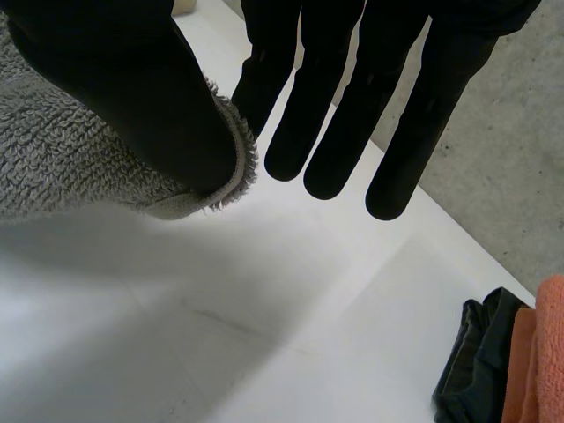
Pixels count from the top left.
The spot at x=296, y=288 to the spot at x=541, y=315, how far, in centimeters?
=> 19.8 cm.
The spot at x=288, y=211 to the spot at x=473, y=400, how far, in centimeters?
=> 19.1 cm.
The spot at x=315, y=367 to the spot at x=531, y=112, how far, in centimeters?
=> 51.2 cm.
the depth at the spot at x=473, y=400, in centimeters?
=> 22.4 cm.
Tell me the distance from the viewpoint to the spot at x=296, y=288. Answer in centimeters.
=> 25.1 cm.
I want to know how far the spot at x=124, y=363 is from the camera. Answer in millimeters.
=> 158 mm.
